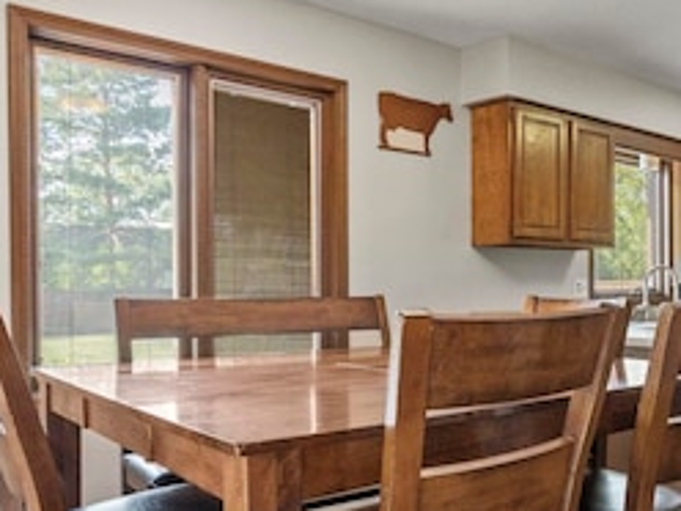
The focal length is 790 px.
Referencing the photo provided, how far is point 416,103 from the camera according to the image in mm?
3987

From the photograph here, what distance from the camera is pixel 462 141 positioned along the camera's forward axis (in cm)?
416

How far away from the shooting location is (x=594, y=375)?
117cm

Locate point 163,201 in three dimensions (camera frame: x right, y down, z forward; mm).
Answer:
(-670, -208, 3409)

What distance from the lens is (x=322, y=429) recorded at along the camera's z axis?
1.12m

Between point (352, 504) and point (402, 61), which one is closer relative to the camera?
point (352, 504)

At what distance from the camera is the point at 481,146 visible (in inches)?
162

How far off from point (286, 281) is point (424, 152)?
38.3 inches

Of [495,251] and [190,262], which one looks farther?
[495,251]

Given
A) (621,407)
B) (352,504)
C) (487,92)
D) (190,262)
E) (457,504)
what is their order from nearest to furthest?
(457,504)
(621,407)
(352,504)
(190,262)
(487,92)

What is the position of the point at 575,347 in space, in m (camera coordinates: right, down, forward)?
(0.35, 0.14, 1.12)

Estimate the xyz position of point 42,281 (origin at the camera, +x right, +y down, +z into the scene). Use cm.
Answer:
(-103, 10, 314)

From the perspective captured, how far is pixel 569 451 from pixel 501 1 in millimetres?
2714

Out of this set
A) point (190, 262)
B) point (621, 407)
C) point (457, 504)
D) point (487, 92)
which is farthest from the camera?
point (487, 92)

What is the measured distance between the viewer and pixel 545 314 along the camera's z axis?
42.5 inches

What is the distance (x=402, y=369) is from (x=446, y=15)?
298 centimetres

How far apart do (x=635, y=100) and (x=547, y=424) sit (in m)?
3.89

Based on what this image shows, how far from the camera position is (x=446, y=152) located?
4.10 meters

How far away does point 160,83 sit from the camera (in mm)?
3431

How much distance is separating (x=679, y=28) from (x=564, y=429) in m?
3.11

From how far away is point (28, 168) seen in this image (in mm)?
3023

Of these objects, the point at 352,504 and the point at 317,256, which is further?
the point at 317,256

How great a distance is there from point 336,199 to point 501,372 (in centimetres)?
270
